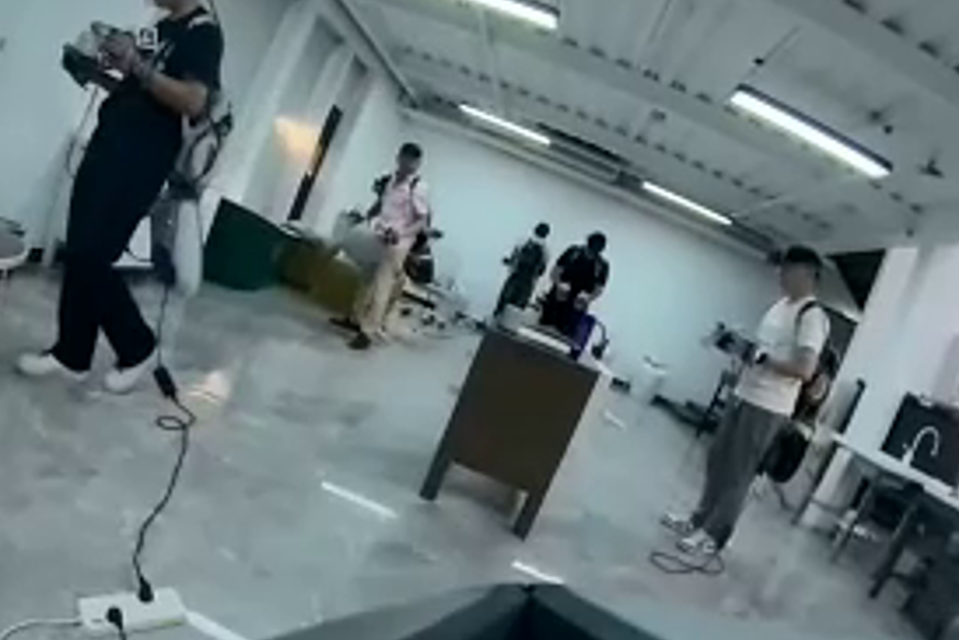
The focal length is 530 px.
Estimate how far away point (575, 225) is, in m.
4.597
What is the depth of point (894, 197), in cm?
378.1
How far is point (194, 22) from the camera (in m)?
1.420
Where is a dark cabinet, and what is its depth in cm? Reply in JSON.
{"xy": [516, 421], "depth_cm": 196.2}
